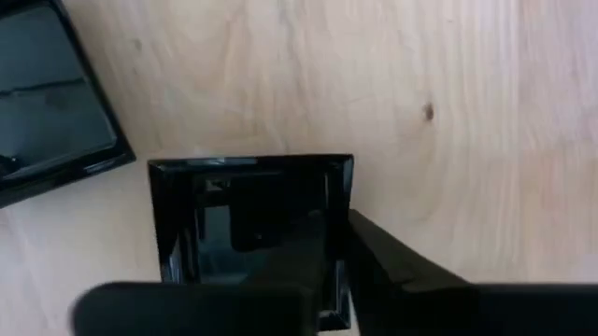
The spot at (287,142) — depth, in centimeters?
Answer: 10.1
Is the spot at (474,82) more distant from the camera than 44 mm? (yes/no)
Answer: yes
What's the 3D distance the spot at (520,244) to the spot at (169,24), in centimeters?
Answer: 14.6
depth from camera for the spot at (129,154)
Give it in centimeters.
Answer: 9.5
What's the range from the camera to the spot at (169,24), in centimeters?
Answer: 9.2
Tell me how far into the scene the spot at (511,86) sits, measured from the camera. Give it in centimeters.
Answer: 10.2
